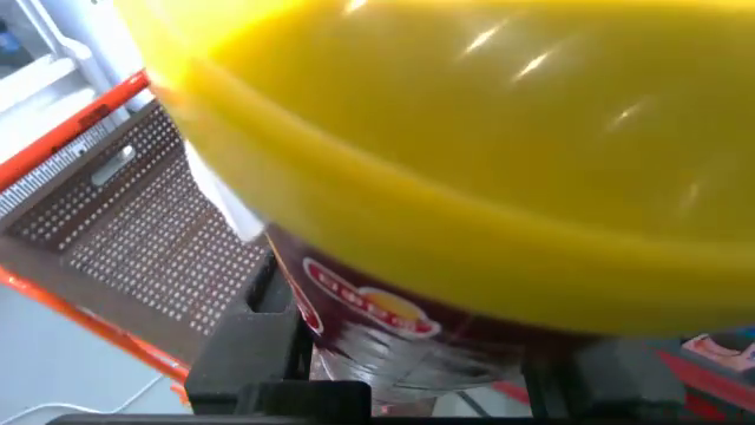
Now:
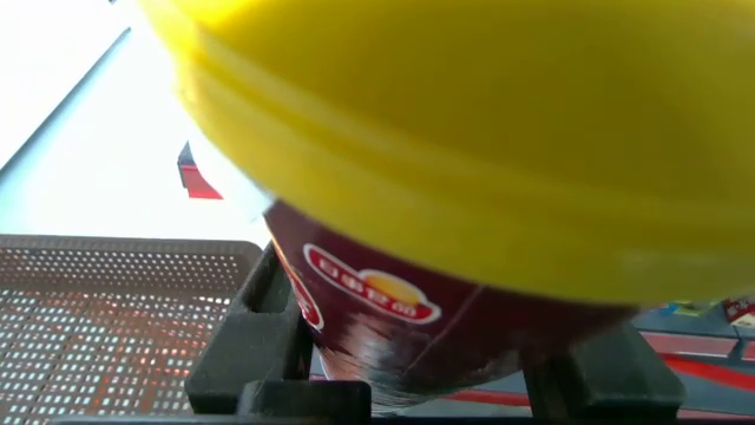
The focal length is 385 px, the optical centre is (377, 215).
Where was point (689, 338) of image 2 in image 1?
out of view
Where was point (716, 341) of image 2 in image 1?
out of view
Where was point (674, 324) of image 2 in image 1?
out of view
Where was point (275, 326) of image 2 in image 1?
on the gripper
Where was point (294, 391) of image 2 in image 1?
on the gripper
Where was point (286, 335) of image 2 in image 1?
on the gripper
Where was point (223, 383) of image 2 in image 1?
on the gripper
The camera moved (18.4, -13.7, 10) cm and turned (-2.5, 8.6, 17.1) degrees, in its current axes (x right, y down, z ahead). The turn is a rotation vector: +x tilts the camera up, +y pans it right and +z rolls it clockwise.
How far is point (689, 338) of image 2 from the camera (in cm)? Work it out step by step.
Same point in image 1: out of view, so can't triangulate
Depth ~ 65.8 cm
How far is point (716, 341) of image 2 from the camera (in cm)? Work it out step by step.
Same point in image 1: out of view, so can't triangulate
Depth ~ 65.6 cm
